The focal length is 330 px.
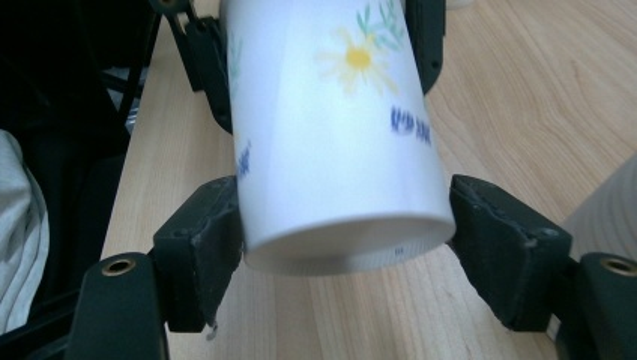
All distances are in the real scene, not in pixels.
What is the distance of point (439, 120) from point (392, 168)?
0.605 ft

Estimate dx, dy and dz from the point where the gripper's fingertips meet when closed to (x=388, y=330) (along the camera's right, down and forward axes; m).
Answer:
(0.027, 0.067, 0.051)

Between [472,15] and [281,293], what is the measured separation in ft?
0.934

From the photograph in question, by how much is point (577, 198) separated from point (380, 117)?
0.179m

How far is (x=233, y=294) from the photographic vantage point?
18.7 centimetres

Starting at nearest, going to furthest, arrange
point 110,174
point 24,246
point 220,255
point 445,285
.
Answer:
point 220,255, point 445,285, point 24,246, point 110,174

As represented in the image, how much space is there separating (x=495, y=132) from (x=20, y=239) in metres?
0.330

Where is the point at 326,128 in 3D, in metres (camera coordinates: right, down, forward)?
(0.002, -0.011, 0.066)

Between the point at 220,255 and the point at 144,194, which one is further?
the point at 144,194

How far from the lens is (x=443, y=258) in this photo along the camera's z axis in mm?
178

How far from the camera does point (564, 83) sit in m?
0.231

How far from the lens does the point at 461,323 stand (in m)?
0.159

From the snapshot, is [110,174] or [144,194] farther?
[110,174]

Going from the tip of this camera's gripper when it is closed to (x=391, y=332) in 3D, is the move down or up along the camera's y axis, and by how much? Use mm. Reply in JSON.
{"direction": "down", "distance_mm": 68}

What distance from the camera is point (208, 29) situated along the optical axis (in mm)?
101

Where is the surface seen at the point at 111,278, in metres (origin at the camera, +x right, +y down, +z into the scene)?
(-0.039, 0.019, 0.061)

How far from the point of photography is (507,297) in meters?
0.072

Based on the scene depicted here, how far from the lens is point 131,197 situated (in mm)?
240

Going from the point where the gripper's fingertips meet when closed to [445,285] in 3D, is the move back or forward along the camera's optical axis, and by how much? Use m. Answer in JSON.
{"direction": "forward", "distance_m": 0.058}

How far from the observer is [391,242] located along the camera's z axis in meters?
0.075

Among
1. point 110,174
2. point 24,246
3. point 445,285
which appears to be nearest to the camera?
point 445,285

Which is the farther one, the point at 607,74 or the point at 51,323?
the point at 607,74

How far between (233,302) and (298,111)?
0.144 metres

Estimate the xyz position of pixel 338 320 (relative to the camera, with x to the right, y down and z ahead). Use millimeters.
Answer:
(11, 73, 170)

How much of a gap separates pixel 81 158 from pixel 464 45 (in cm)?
37.4

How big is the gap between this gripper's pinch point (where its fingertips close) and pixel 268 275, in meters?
0.098

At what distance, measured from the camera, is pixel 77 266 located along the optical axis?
0.792ft
